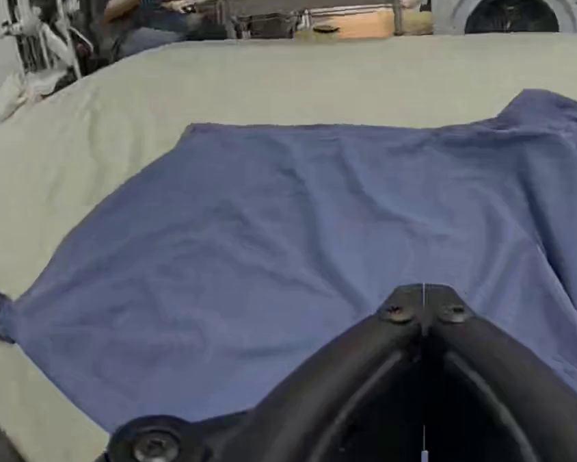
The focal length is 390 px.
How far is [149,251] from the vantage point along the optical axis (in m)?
0.411

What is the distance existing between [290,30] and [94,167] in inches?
61.06

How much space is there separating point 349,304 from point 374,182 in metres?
0.159

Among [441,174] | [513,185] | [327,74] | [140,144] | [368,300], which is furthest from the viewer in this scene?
[327,74]

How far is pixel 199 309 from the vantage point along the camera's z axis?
0.336m

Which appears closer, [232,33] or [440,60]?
[440,60]

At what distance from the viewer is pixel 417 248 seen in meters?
0.324

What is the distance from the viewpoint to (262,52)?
1038 millimetres

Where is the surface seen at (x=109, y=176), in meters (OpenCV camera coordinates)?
(-0.284, -0.066, 0.585)

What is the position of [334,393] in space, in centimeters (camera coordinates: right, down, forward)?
(0.7, 3.4, 7.9)

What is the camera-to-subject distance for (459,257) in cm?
30.3

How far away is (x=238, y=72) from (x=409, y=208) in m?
0.679

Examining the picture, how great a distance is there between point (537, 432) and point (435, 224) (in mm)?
298

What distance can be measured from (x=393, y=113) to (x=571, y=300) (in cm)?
41.0

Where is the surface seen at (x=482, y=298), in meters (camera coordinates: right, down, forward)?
(0.138, 0.056, 0.265)

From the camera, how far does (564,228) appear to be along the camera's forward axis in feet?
0.859

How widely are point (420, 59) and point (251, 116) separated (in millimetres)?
404

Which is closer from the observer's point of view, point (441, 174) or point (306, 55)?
point (441, 174)

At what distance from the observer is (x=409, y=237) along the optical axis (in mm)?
338

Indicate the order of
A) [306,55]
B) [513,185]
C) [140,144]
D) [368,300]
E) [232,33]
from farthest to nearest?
[232,33] → [306,55] → [140,144] → [513,185] → [368,300]

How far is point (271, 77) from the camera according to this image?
82.3 cm

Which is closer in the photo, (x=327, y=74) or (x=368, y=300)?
(x=368, y=300)

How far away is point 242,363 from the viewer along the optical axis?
289 mm
